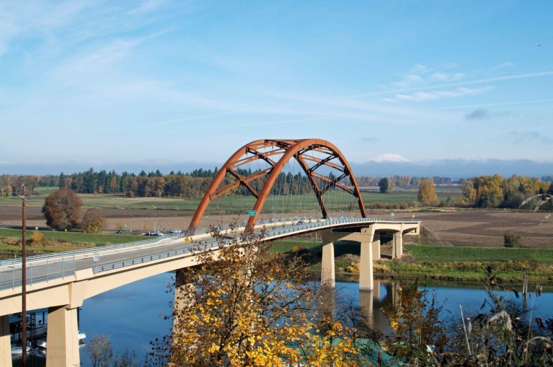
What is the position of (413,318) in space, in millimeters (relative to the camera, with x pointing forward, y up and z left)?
(15742, -3932, -3997)

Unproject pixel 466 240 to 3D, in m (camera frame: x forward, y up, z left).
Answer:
(69.56, -7.31, -24.51)

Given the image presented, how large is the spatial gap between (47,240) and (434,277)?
46547 mm

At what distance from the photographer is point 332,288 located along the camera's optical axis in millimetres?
38469

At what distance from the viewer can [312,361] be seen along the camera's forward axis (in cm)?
1376

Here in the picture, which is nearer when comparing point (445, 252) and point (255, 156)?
point (255, 156)

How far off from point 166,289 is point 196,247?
15.4 meters

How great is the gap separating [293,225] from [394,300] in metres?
10.1

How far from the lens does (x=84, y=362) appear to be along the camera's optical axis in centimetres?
2673

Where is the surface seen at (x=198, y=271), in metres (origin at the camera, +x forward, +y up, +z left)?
(17.36, -2.84, 2.50)

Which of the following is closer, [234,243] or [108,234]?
[234,243]

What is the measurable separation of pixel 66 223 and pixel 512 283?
188ft

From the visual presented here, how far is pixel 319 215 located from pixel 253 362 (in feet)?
152

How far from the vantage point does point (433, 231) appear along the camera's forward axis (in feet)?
257

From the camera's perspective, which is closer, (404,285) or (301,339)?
(301,339)

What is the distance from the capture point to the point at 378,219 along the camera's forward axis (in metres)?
57.7

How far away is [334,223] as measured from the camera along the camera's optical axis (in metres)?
48.8

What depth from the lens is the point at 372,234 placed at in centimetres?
5444

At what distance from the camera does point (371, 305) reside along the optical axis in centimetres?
4162

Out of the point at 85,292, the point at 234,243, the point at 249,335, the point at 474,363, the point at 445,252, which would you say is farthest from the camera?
the point at 445,252

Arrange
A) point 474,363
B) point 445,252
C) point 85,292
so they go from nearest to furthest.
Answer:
point 474,363 → point 85,292 → point 445,252

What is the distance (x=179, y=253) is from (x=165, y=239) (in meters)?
9.00

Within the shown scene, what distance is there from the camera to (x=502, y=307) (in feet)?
20.1
